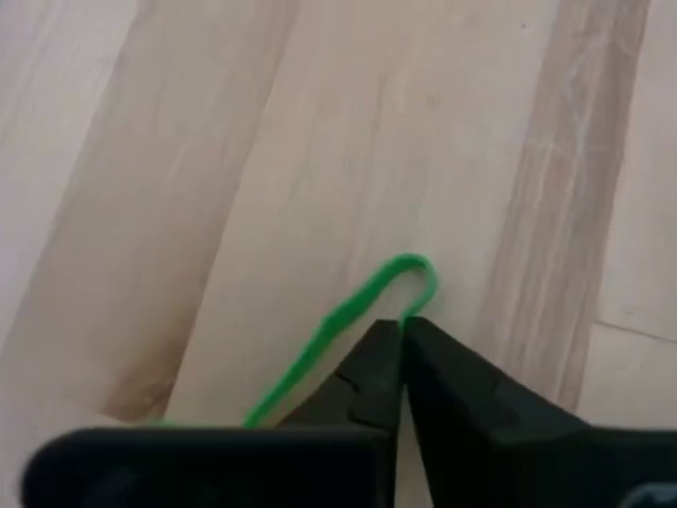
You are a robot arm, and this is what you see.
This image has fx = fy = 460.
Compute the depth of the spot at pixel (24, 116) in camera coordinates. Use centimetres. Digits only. 10.0
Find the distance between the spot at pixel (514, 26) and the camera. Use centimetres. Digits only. 9.1
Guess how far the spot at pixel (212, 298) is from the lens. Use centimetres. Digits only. 9.1
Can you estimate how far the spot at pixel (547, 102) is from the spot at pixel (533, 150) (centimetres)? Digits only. 1.0
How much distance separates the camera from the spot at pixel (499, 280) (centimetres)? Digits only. 8.6
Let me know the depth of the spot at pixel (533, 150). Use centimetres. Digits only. 8.8
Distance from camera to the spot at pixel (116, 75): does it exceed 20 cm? No.
